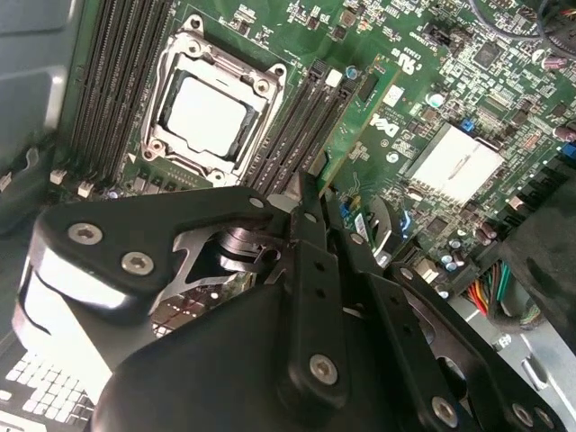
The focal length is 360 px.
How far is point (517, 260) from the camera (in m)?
0.22
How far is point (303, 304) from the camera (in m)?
0.08
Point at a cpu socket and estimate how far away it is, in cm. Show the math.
Position in the image: (212, 108)
Edges: (157, 80), (265, 134)
Size in the image = √((265 - 157)² + (134 - 80)²) = 121 px
Actual size ≈ 7.6 cm
Distance from the camera = focal length · actual size / size in the image = 360 · 7.6 / 121 = 22.6 cm
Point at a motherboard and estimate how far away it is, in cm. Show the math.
Position in the image: (425, 119)
Edges: (74, 60), (560, 167)
Size in the image = √((560 - 74)² + (167 - 60)²) = 498 px
Actual size ≈ 31.8 cm
Distance from the camera = focal length · actual size / size in the image = 360 · 31.8 / 498 = 23.0 cm
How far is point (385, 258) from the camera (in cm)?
19.9
